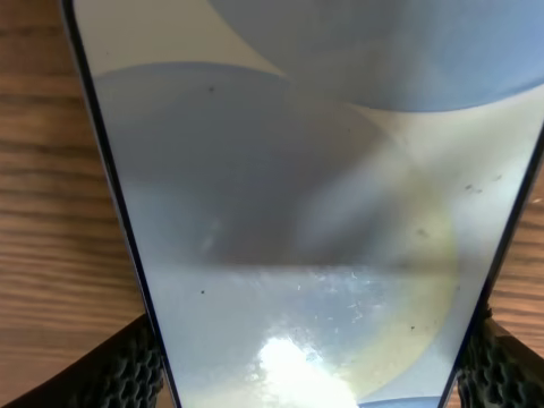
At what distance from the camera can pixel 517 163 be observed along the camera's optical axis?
0.067m

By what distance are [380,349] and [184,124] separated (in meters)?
0.072

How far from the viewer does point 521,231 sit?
0.078 m

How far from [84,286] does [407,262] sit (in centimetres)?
8.3

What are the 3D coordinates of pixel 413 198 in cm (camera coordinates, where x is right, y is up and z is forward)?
(2.8, 0.1, 7.2)

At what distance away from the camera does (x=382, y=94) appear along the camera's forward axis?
0.062m

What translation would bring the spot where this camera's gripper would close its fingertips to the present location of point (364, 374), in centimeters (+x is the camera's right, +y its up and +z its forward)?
(1.9, -1.2, 0.2)

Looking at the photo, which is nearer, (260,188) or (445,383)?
(260,188)

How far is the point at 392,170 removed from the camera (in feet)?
0.226

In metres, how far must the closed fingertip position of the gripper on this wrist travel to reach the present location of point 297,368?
0.010

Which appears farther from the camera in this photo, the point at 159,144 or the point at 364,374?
the point at 364,374

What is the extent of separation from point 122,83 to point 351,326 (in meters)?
0.073

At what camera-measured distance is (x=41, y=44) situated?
0.224ft

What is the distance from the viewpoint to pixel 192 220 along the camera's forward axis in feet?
0.257

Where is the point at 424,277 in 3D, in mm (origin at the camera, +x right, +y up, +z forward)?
(34, -17, 81)

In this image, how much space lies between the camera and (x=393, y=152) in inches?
2.65

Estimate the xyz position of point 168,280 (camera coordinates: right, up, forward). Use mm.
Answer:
(-24, -18, 86)

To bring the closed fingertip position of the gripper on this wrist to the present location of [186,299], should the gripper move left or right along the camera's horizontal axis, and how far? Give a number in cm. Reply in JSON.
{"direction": "left", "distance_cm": 2.6}

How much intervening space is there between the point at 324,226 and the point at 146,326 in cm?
4.8

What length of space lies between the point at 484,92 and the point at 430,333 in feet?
0.193

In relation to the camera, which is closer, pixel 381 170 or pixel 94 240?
pixel 381 170

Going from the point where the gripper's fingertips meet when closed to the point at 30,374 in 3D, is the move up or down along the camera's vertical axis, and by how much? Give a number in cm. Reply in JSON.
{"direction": "down", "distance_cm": 2.2}

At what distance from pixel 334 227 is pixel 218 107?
0.109 ft

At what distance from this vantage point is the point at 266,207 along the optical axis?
75 mm

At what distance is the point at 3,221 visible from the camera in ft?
0.300
